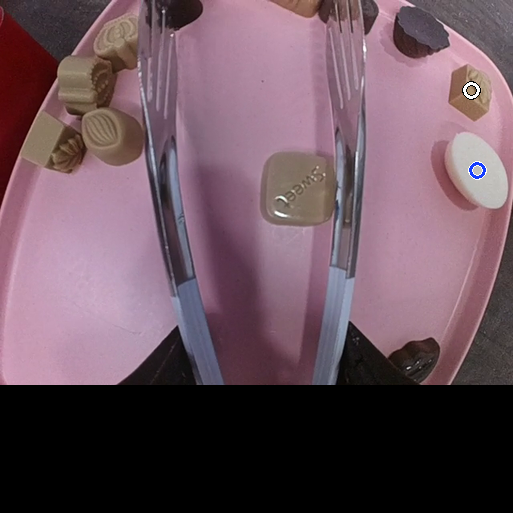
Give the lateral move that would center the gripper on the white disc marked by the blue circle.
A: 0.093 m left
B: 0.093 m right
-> B: 0.093 m right
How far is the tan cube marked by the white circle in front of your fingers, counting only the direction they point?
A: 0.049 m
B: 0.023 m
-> A: 0.049 m
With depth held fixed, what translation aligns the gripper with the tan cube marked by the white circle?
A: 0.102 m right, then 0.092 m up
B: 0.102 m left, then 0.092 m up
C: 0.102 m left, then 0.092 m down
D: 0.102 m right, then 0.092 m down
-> A: 0.102 m right, then 0.092 m up
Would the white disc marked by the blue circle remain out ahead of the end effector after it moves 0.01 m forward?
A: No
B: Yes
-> B: Yes
